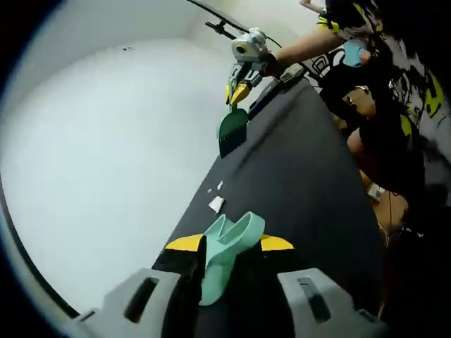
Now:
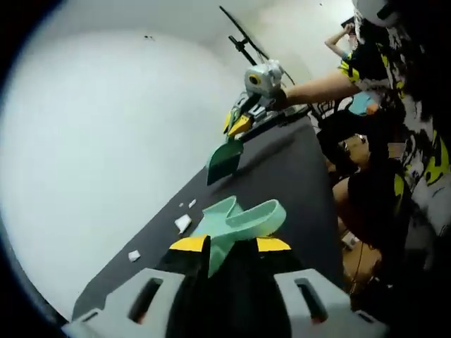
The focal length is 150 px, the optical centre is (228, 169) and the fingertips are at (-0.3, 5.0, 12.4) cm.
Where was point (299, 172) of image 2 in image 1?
[310, 131]
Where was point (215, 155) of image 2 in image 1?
[222, 126]
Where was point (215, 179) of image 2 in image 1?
[229, 152]
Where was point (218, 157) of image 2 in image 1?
[226, 128]
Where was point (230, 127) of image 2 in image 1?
[230, 97]
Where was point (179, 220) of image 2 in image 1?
[212, 203]
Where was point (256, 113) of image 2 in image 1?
[252, 78]
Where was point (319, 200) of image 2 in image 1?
[336, 159]
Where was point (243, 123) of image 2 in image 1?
[242, 90]
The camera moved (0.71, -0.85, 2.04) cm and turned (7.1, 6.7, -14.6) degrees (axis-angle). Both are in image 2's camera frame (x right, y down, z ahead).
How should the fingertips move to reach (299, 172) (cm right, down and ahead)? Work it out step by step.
Match in image 1: (310, 131)
Lens distortion: too large to triangulate
Depth by eye ≈ 21.0 cm
Right of the camera ≈ 10.7 cm
Down from the camera ≈ 0.5 cm
Offset = (right, down, depth) - fingertips = (10.7, 0.5, 21.0) - (-0.3, 5.0, 12.4) = (11.0, -4.5, 8.6) cm
If I closed now, would that point be between the fingertips? no
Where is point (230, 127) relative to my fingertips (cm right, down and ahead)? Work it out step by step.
Match in image 1: (230, 97)
Lens distortion: small
Corrected for the turn = (230, 97) rotated by (-7.1, -6.7, 14.6) degrees = (228, 119)
Disparity in y = 119 - 127 = -8 px, too small to triangulate
Depth by eye ≈ 31.2 cm
Right of the camera ≈ 0.3 cm
Down from the camera ≈ -9.0 cm
Offset = (right, down, depth) - fingertips = (0.3, -9.0, 31.2) - (-0.3, 5.0, 12.4) = (0.6, -14.0, 18.8) cm
If I closed now, would that point be between the fingertips? no
